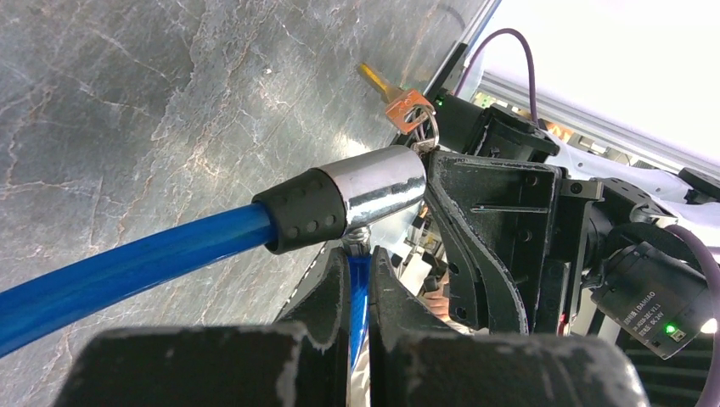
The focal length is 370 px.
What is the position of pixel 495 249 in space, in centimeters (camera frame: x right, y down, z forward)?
(6.8, 2.4, 19.3)

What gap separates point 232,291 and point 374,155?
0.524 ft

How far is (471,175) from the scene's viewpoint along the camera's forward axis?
17.2 cm

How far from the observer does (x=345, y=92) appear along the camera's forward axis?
24.6 centimetres

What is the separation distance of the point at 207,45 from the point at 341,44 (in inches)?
3.87

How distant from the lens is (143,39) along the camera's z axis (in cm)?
10.8

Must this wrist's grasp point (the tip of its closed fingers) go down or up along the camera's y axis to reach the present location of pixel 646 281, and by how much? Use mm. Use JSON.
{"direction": "down", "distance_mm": 28}

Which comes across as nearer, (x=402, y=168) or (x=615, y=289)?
(x=402, y=168)

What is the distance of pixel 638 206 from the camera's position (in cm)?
27.6

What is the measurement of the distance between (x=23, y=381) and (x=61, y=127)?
96 millimetres

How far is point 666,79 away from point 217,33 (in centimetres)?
74.0

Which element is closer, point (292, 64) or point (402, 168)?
point (402, 168)

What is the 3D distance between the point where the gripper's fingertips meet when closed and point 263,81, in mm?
88

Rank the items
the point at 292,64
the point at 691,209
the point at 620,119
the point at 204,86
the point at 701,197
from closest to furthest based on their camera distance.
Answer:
the point at 204,86
the point at 292,64
the point at 691,209
the point at 701,197
the point at 620,119

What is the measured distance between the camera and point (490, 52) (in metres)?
0.74

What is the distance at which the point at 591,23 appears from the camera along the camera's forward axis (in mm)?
585

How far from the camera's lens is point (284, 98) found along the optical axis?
187 millimetres

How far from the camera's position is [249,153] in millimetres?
183

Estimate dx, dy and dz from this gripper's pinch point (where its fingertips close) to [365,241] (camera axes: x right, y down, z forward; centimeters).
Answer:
(0.2, -0.6, -2.1)

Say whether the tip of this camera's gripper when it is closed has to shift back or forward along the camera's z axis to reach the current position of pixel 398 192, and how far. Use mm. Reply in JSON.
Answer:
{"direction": "back", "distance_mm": 22}

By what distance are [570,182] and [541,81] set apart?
2.071ft

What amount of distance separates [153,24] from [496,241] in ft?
0.57

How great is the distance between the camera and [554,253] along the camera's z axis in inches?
7.97

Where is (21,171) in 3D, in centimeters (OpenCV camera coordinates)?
(-9.1, -0.9, 9.6)

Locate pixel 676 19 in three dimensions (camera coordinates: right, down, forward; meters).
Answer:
(0.444, -0.266, 0.522)

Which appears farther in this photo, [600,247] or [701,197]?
[701,197]

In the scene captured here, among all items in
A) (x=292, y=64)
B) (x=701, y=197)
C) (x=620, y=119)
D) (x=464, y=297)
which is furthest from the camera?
(x=620, y=119)
